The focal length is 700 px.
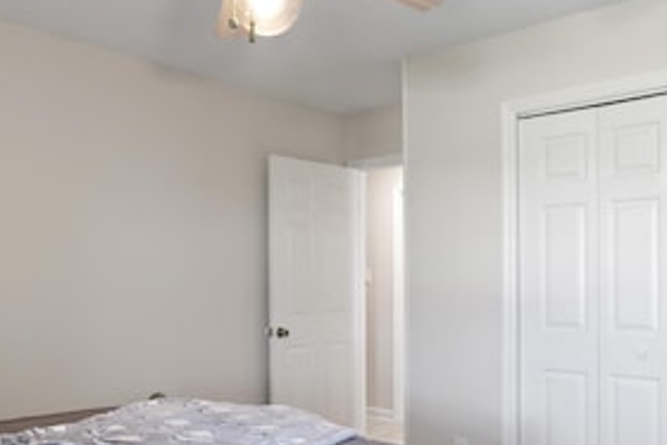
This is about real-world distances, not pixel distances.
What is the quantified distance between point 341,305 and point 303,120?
1236mm

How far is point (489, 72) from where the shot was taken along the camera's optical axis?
11.3 feet

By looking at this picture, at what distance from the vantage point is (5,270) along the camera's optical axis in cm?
315

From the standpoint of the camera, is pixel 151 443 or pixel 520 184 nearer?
pixel 151 443

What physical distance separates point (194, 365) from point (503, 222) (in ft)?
6.01

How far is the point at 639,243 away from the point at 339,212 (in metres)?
2.14

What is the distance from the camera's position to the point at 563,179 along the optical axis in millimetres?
3175

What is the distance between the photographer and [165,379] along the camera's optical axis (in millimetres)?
3707

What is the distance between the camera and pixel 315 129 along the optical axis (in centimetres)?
473

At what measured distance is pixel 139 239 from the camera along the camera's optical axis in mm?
3674

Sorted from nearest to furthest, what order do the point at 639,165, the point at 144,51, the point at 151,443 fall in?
the point at 151,443, the point at 639,165, the point at 144,51

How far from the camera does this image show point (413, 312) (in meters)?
3.63

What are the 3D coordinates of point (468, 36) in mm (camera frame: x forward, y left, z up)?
(3441, -638, 867)

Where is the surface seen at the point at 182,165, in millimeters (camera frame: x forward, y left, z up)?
(3911, 831, 299)

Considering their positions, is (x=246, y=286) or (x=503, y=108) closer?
(x=503, y=108)

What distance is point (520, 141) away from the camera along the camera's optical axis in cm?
332

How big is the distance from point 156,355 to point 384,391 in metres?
2.54

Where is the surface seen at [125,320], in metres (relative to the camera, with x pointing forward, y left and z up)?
(3.56, 1.06, -0.51)

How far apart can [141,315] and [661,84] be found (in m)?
2.65

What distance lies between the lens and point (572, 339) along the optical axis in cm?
309

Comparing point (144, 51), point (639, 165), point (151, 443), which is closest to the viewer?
point (151, 443)

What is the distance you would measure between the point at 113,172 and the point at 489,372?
2.11 metres

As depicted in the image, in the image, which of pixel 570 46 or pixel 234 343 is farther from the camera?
pixel 234 343
